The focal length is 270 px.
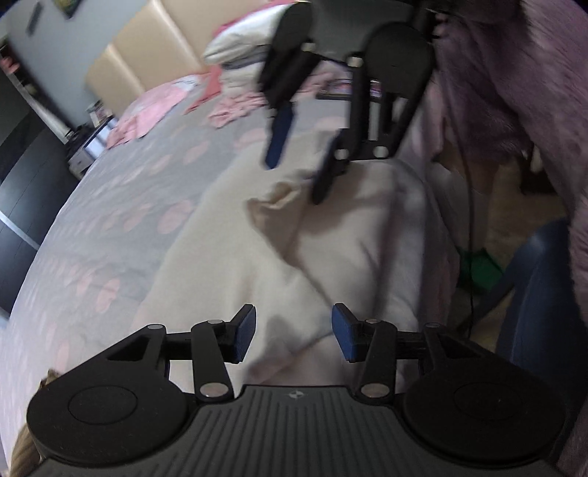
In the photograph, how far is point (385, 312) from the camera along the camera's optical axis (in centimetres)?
19.9

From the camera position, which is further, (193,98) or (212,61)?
(193,98)

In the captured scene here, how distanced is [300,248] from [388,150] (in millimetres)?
95

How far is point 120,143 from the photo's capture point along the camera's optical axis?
1.14 metres

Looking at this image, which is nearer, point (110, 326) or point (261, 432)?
point (261, 432)

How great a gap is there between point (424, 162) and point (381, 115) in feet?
0.60

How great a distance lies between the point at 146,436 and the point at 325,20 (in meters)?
0.22

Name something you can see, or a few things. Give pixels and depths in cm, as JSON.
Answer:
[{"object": "cream garment", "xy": [294, 257], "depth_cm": 20.1}]

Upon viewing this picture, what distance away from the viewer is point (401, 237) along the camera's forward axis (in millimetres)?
231

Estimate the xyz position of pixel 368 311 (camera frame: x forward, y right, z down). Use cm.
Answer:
(18.0, 4.9, 4.6)

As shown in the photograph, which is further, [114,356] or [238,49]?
[238,49]

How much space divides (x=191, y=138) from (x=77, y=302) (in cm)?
45.4

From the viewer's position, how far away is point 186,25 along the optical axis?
854 mm

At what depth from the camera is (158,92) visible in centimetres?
107.3

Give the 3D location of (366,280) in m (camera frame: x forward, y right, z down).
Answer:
(0.186, 0.049, 0.025)

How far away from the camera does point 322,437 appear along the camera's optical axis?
4.3cm

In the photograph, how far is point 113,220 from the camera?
0.55 metres

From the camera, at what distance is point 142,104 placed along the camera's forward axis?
3.604ft
